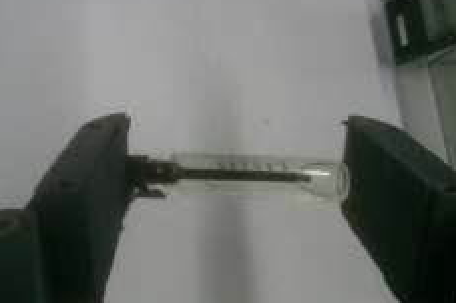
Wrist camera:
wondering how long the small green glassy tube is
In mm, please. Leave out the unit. 39
